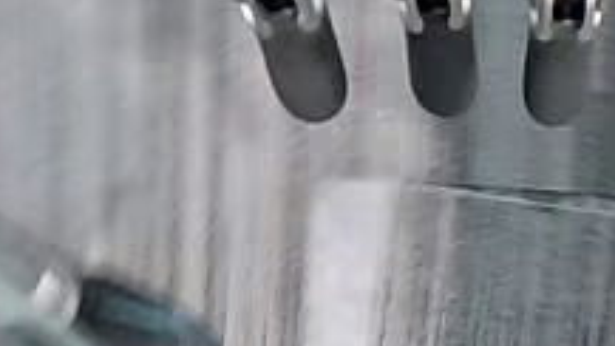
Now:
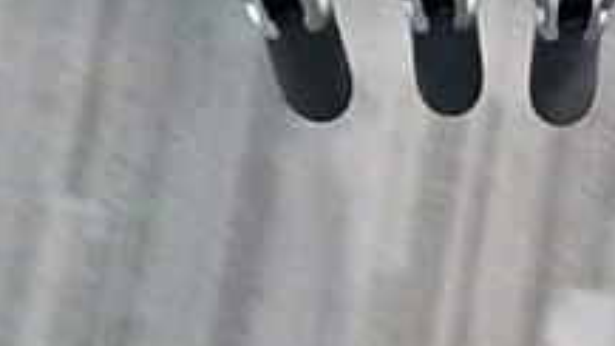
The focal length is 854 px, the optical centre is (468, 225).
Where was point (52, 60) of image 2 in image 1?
out of view
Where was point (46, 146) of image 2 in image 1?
out of view
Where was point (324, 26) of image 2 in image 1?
on the gripper
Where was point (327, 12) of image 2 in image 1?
on the gripper
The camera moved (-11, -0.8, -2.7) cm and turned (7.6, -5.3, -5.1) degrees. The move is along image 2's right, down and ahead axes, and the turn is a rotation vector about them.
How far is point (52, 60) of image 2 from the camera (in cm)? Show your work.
In image 1: out of view, so can't triangulate
Estimated depth ≈ 58.4 cm
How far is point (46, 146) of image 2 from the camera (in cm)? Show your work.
In image 1: out of view, so can't triangulate
Estimated depth ≈ 58.1 cm
